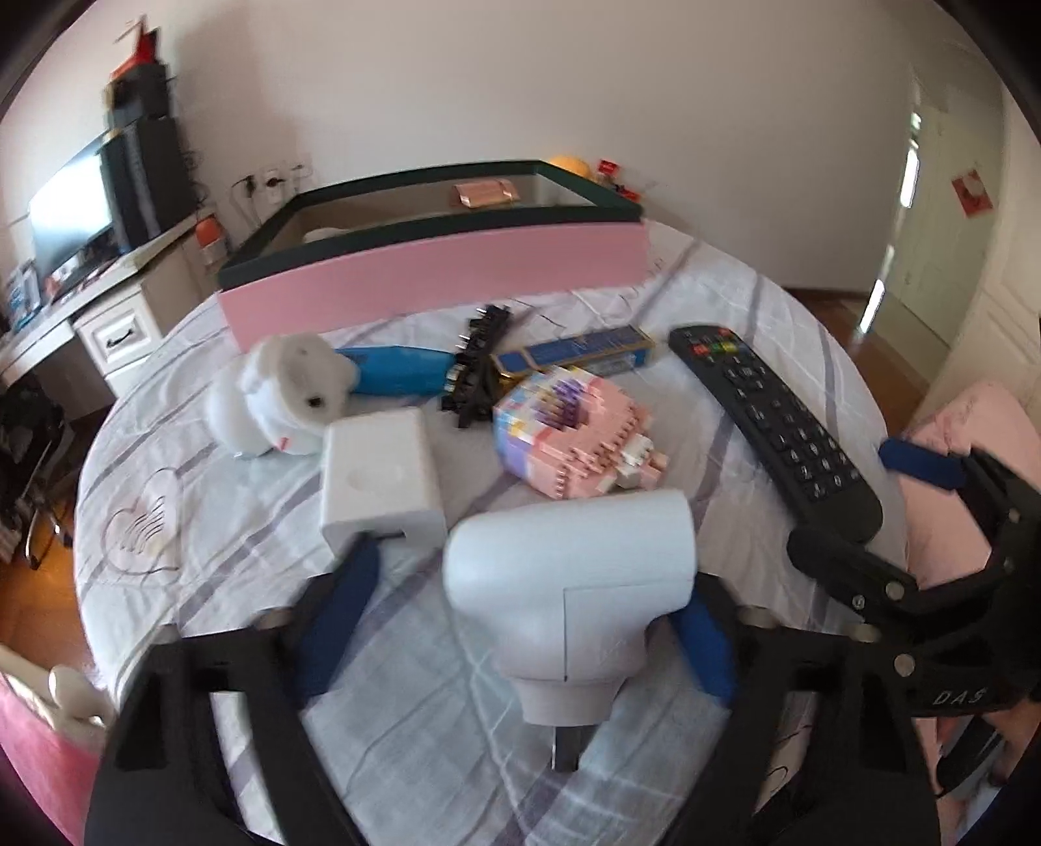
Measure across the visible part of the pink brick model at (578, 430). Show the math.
True size ≈ 5.6 cm
Edge pixels: (495, 444), (646, 420)
Apparent size = √((646 - 495)² + (444 - 420)²) = 153 px
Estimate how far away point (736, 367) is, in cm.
17.2
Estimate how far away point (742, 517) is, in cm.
12.8
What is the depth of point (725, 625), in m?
0.067
